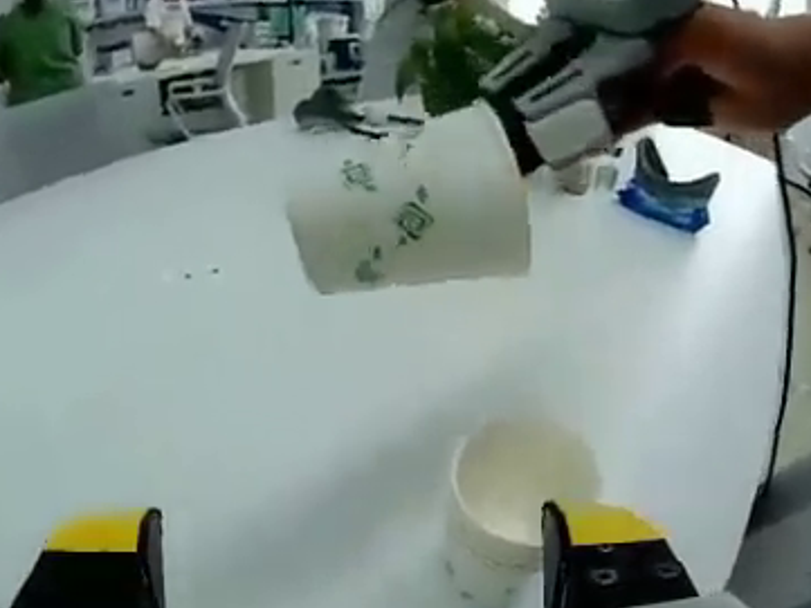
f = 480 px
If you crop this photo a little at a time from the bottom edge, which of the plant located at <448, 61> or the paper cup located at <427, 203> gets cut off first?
The paper cup
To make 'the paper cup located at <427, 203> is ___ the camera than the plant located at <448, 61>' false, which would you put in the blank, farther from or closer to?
Farther from
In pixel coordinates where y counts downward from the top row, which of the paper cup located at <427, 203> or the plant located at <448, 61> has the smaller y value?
The plant
